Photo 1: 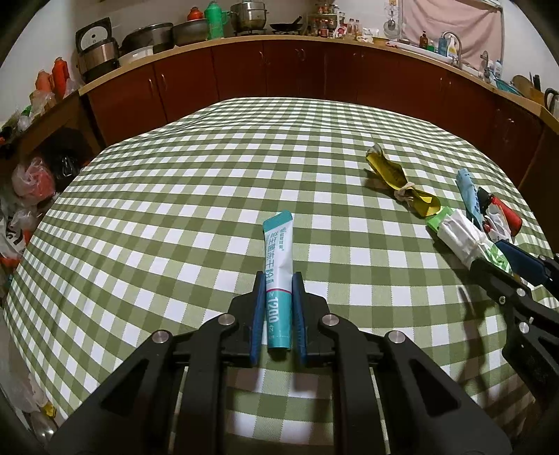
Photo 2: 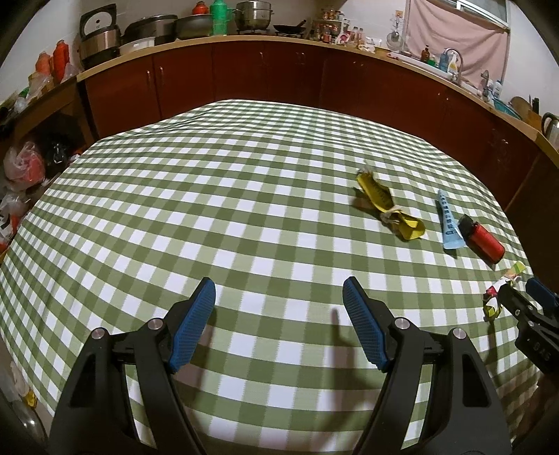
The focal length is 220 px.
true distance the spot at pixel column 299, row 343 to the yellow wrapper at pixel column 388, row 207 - 0.14 meters
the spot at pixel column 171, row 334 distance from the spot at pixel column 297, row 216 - 0.14 meters
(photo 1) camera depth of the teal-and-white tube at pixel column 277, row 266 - 0.12 meters
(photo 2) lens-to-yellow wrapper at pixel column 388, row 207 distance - 0.18 meters
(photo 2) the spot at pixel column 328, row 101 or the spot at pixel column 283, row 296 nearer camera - The spot at pixel column 283, row 296
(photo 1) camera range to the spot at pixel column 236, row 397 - 0.09 meters
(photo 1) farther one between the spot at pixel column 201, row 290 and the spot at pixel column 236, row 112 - The spot at pixel column 236, row 112
